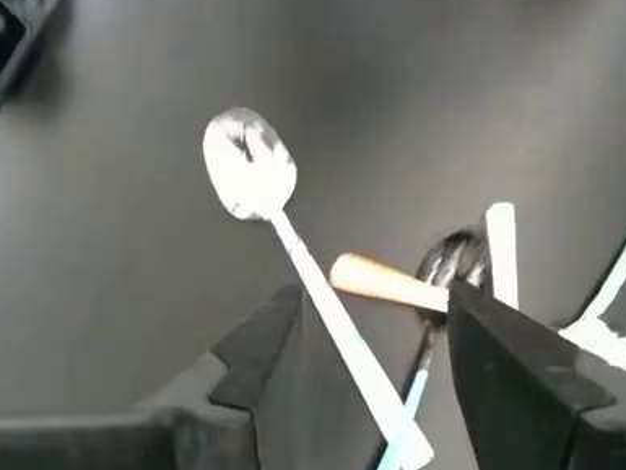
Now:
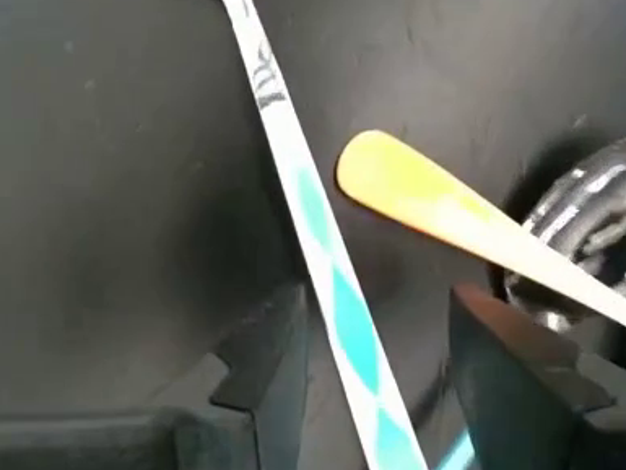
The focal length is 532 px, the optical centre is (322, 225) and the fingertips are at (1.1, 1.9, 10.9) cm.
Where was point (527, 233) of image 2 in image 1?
[430, 286]
